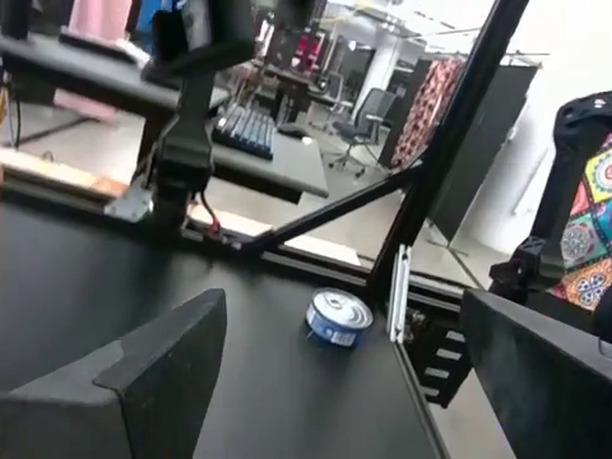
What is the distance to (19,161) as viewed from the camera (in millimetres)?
672

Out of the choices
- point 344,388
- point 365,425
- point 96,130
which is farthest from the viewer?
point 96,130

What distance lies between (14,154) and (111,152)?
259.6 cm

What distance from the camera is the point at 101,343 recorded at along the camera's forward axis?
0.41m

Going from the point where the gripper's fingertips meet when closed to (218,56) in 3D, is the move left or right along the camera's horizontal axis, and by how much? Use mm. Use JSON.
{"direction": "left", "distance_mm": 54}

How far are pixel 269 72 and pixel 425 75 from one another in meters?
2.19

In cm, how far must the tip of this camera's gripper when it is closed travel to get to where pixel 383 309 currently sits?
57.8

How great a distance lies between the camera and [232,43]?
0.20 m

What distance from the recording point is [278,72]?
3.64 m

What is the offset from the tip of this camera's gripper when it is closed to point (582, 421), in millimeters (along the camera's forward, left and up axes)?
(-43, -34, -11)

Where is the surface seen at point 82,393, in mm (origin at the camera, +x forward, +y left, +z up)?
(56, 31, -22)

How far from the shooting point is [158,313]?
47.4cm

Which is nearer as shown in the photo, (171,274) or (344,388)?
(344,388)

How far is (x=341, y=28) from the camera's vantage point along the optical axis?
4.54 meters

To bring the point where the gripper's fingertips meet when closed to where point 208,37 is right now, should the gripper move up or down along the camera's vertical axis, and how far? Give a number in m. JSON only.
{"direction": "up", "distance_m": 0.113}

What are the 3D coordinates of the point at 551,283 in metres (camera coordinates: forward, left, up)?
(0.687, -0.413, -0.091)

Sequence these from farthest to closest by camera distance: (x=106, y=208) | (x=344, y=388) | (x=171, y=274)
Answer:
(x=106, y=208) > (x=171, y=274) > (x=344, y=388)

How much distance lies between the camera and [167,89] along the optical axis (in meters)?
0.93

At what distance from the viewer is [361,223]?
10.545 ft

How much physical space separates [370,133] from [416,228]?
15.182 ft

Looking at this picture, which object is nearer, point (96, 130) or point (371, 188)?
point (371, 188)

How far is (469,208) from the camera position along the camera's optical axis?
3.89 metres

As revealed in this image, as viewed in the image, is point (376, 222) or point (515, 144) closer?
point (376, 222)

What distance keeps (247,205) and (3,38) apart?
1366mm

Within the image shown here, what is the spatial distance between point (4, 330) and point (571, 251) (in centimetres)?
281.8

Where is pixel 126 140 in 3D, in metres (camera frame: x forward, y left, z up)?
(3.374, 1.464, 0.724)
